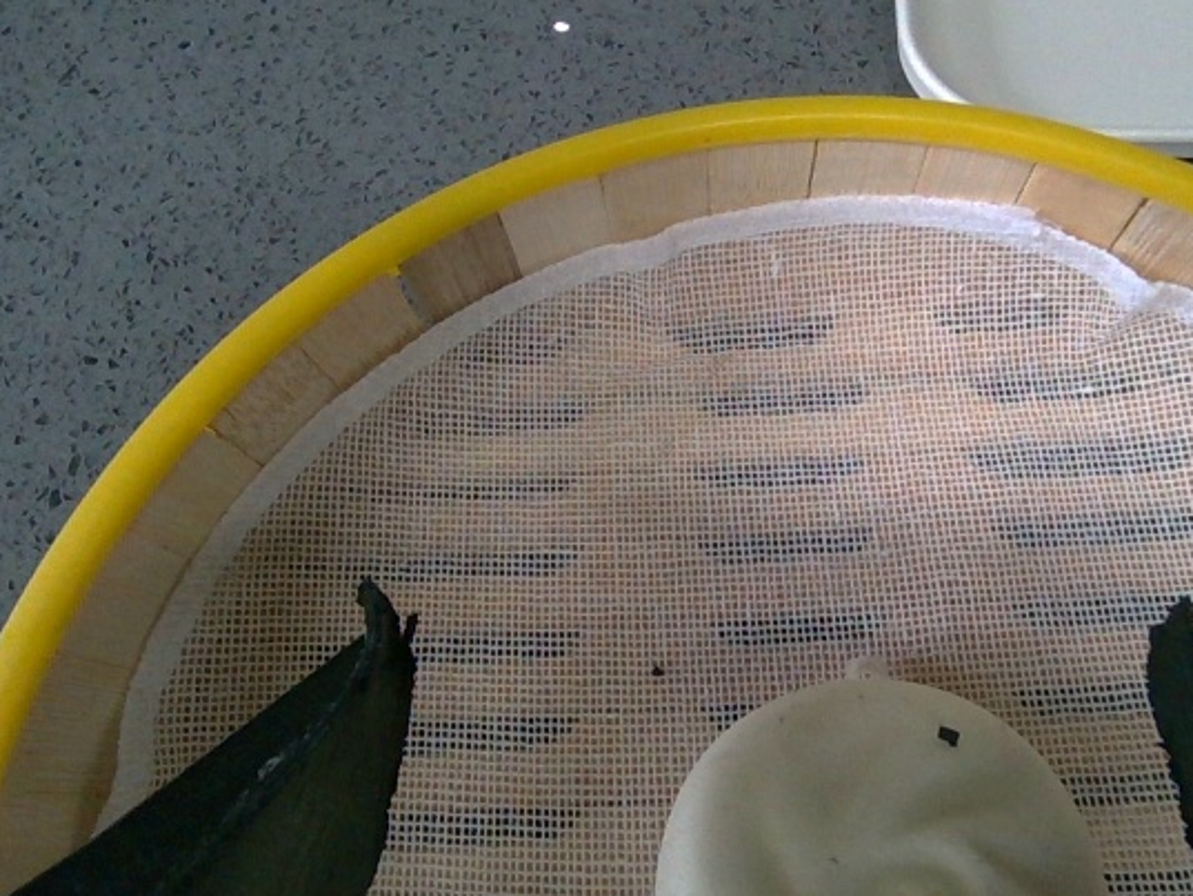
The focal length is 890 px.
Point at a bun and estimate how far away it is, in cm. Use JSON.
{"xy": [883, 857], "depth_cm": 9.8}
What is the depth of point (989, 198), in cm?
14.1
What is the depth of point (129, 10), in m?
0.234
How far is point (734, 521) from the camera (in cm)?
14.7
